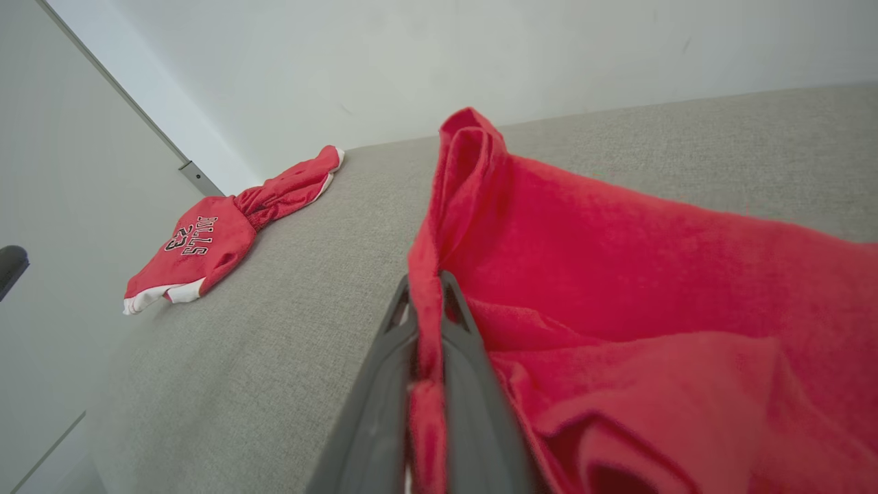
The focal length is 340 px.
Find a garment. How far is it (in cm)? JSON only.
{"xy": [217, 227], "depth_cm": 38.9}
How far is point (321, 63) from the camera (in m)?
0.628
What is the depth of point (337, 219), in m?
0.339
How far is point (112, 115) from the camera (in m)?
0.813
